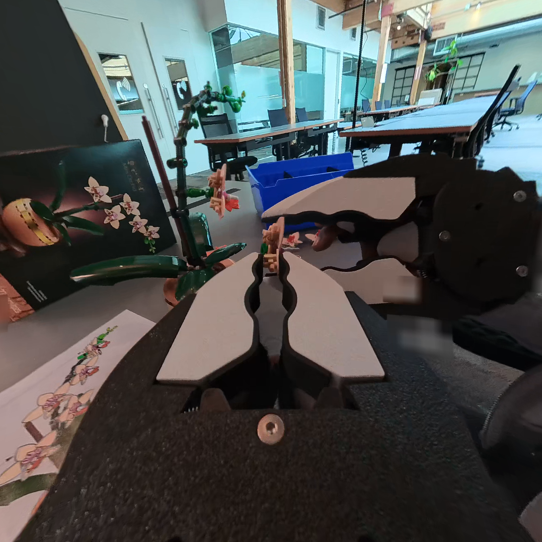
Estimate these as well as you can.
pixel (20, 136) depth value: 349 millimetres
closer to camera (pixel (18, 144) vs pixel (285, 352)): pixel (285, 352)
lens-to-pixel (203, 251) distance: 232 millimetres
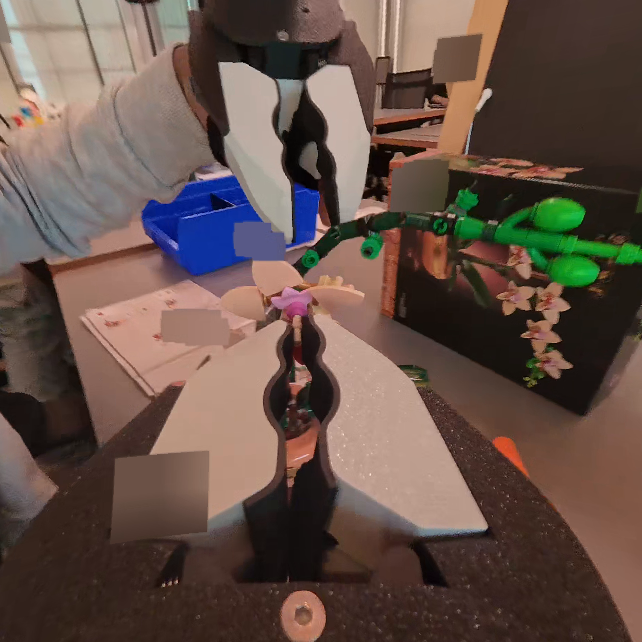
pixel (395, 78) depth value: 3246 millimetres
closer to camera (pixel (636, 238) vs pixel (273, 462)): pixel (273, 462)
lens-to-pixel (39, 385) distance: 965 millimetres
